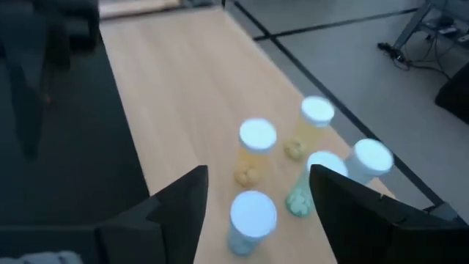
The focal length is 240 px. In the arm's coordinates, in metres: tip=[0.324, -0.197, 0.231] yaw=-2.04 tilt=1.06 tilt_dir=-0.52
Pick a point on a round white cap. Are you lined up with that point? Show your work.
Round white cap: at (253, 213)
Going straight down, the gripper lands at: (248, 204)
Offset right in the image ≈ 0.001 m
Offset up in the image ≈ -0.005 m
Image right, in the arm's axes = (cos(yaw), sin(yaw)) = (cos(-2.04), sin(-2.04)) = (-0.452, -0.892)
Image up, in the arm's axes = (-sin(yaw), cos(yaw)) = (0.892, -0.452)
Move = offset right × image right + offset up × image up = 0.001 × (-0.452, -0.892) + (-0.005) × (0.892, -0.452) = (-0.005, 0.001) m
New position = tip + move = (0.324, -0.197) + (-0.005, 0.001) = (0.319, -0.196) m
Length of the move = √((-0.005)² + 0.001²) = 0.005 m
Lined up (within 0.02 m)? 0.005 < 0.02, so yes
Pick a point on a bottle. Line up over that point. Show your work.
Bottle: at (316, 114)
Going straight down, the gripper lands at: (248, 204)
Offset right in the image ≈ 0.056 m
Offset up in the image ≈ 0.075 m
Image right, in the arm's axes = (cos(yaw), sin(yaw)) = (cos(-2.04), sin(-2.04)) = (-0.452, -0.892)
Image up, in the arm's axes = (-sin(yaw), cos(yaw)) = (0.892, -0.452)
Move = offset right × image right + offset up × image up = 0.056 × (-0.452, -0.892) + 0.075 × (0.892, -0.452) = (0.042, -0.084) m
New position = tip + move = (0.324, -0.197) + (0.042, -0.084) = (0.366, -0.281) m
Length of the move = √(0.042² + (-0.084)²) = 0.094 m
Lined up to begin with (within 0.02 m)? 0.094 ≥ 0.02, so no
